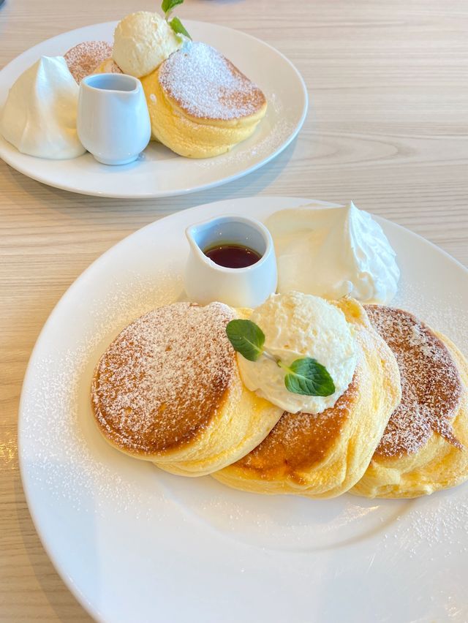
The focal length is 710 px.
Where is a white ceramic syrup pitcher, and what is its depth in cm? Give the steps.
Location: (227, 278)
Edge pixels: (187, 227), (269, 295)
Span in the image = sqrt((269 - 187)**2 + (295 - 227)**2) = 107 px
Actual span ~ 6.2 cm
Depth = focal length * actual span / span in the image = 710 * 6.2 / 107 = 41.1 cm
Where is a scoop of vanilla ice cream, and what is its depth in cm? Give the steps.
Location: (299, 341)
Edge pixels: (283, 407), (316, 296)
Span in the image = sqrt((316 - 283)**2 + (407 - 296)**2) = 116 px
Actual span ~ 5.7 cm
Depth = focal length * actual span / span in the image = 710 * 5.7 / 116 = 34.9 cm
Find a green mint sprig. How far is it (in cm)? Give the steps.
Location: (295, 371)
Edge pixels: (226, 326), (333, 393)
Span in the image = sqrt((333 - 226)**2 + (393 - 326)**2) = 126 px
Actual span ~ 5.9 cm
Depth = focal length * actual span / span in the image = 710 * 5.9 / 126 = 33.2 cm
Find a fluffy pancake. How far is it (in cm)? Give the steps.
Location: (330, 431)
Edge pixels: (271, 492), (391, 353)
Span in the image = sqrt((391 - 271)**2 + (492 - 353)**2) = 184 px
Actual span ~ 9.1 cm
Depth = focal length * actual span / span in the image = 710 * 9.1 / 184 = 35.1 cm
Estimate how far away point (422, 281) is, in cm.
45.4
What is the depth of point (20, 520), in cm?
36.5
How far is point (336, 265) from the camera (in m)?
0.44
